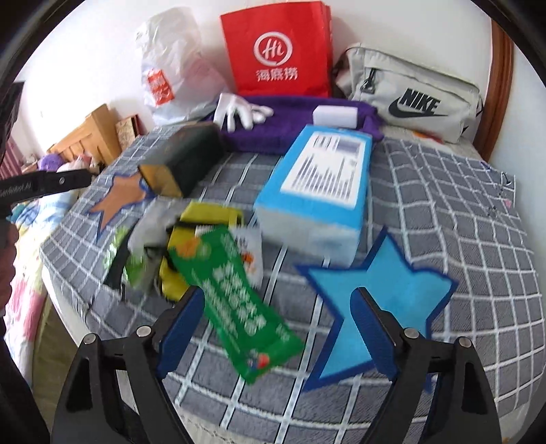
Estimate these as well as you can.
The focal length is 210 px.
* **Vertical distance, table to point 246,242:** 1.8 centimetres
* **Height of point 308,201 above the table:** 5.5 centimetres
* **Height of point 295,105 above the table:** 1.7 centimetres
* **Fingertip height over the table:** 4.8 centimetres
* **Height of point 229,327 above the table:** 1.9 centimetres
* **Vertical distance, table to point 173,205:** 0.0 centimetres
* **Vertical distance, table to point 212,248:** 4.1 centimetres
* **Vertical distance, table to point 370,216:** 0.0 centimetres
